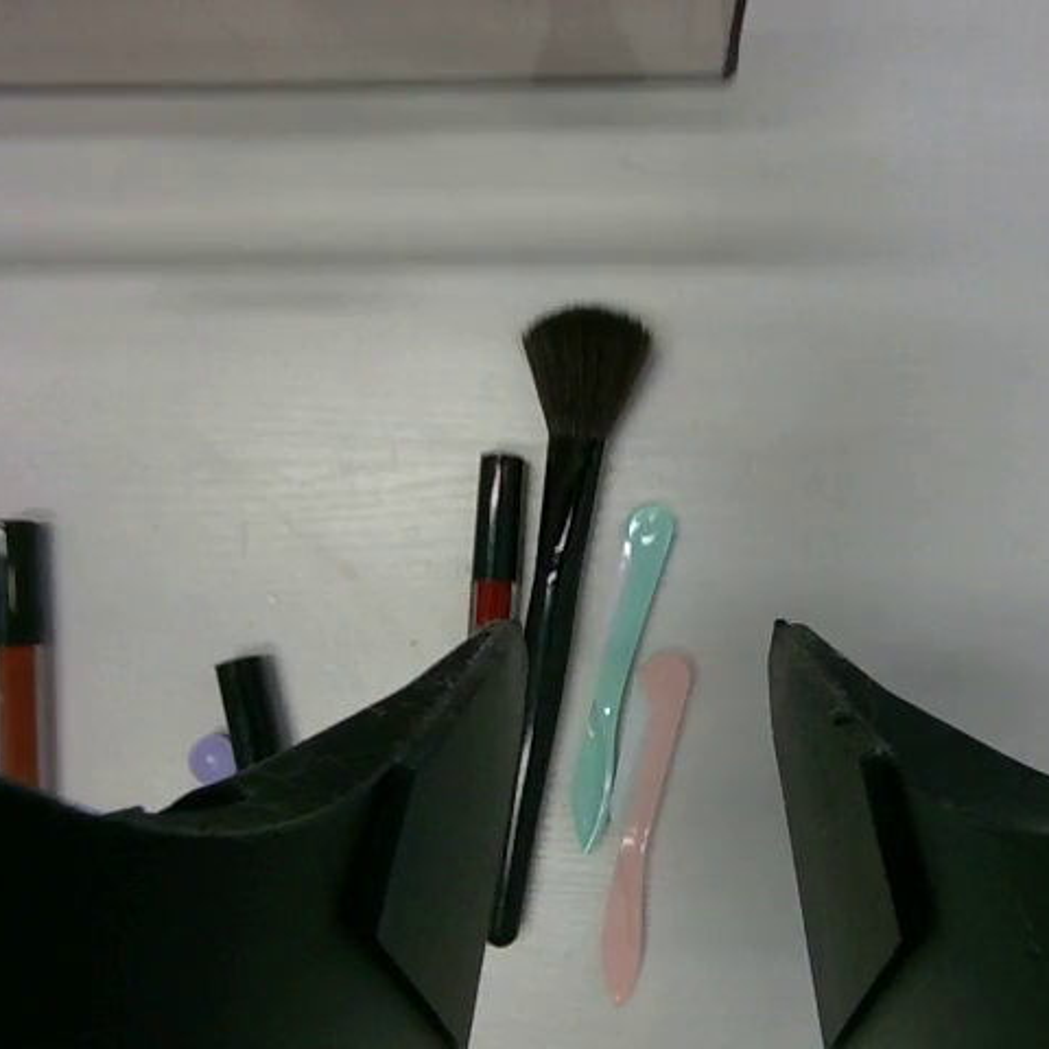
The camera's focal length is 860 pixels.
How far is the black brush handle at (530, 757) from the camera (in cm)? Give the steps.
True span ~ 14.5 cm
Endpoints: (504, 944), (576, 440)
Span in pixels = sqrt((576 - 504)**2 + (944 - 440)**2) = 509 px
Distance = focal length * true span / span in pixels = 860 * 14.5 / 509 = 24.5 cm
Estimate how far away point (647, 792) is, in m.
0.247
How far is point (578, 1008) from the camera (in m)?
0.246
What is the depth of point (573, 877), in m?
0.247
